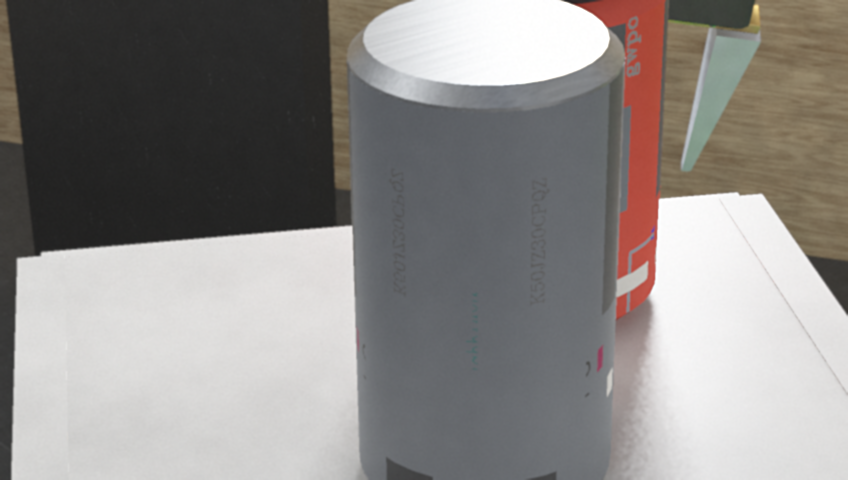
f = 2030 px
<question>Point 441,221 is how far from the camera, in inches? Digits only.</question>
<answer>18.4</answer>
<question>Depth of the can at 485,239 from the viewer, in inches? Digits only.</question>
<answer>18.4</answer>
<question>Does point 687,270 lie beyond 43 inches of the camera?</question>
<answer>Nope</answer>
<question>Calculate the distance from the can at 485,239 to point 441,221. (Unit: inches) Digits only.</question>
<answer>0.4</answer>
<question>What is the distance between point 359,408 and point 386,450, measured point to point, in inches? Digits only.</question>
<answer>0.7</answer>
